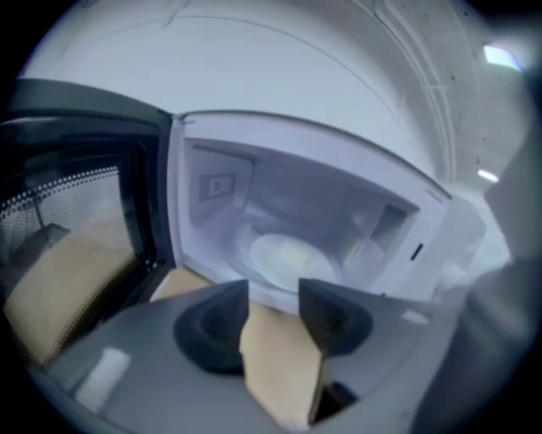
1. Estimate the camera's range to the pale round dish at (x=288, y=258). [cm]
~22 cm
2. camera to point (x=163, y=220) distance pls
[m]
~0.15 m
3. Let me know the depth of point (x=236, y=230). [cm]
~30 cm
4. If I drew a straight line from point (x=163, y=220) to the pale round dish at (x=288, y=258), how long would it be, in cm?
~21 cm
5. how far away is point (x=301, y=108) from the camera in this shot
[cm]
~8 cm
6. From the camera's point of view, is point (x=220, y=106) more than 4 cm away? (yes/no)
yes
